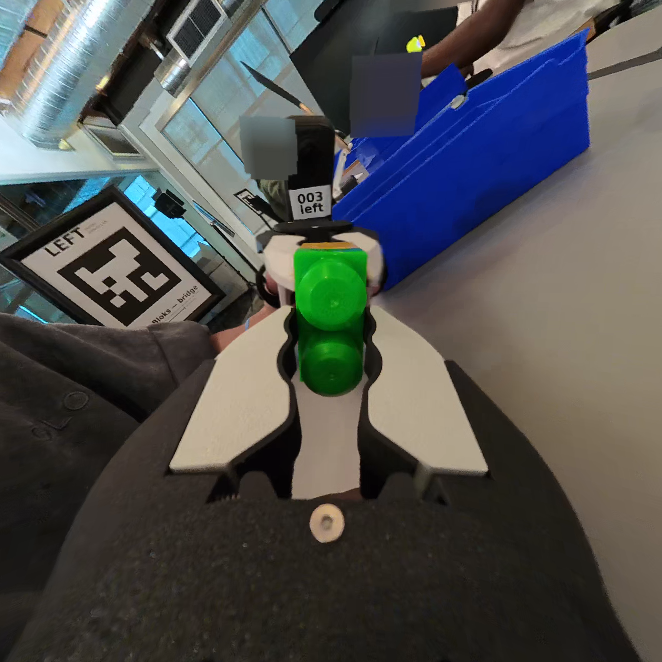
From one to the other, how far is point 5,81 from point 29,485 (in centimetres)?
435.5

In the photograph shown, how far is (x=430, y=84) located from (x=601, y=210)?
0.757m

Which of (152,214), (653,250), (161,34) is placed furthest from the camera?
(152,214)

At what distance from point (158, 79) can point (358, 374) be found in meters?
5.028

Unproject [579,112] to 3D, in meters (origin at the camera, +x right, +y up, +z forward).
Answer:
(0.251, 0.221, 0.281)

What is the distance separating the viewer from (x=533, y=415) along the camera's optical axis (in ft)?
0.512

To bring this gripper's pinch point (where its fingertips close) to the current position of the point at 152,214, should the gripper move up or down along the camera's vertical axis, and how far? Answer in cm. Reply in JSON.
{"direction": "up", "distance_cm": 179.9}

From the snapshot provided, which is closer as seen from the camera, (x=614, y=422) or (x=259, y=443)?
(x=259, y=443)

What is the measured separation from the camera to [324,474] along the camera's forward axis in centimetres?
22.1

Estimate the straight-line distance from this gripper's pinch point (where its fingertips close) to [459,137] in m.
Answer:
0.260

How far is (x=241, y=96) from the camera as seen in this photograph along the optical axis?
4.006 meters

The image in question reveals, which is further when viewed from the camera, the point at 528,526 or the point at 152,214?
the point at 152,214

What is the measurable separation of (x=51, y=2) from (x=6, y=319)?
162.08 inches

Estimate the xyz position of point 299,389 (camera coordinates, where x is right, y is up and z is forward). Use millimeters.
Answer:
(-38, -71, 337)

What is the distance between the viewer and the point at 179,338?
412 mm

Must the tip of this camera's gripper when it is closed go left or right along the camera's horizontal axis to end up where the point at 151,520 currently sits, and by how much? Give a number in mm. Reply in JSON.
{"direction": "left", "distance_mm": 34}

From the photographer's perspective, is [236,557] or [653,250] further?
[653,250]

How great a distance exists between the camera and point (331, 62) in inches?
118.41

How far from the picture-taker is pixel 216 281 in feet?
14.830

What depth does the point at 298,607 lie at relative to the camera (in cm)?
4.0

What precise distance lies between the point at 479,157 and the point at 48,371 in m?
0.499

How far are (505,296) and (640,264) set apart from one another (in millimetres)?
76

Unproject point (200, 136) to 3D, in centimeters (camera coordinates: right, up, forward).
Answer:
(-198.9, 297.1, 423.2)

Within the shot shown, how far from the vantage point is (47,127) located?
2.673 metres

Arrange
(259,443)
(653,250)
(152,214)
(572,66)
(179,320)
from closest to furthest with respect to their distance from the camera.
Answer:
(259,443)
(653,250)
(572,66)
(179,320)
(152,214)

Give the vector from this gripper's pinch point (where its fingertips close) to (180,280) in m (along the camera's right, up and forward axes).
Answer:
(-0.347, 0.106, 0.496)

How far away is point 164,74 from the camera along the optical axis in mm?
3394
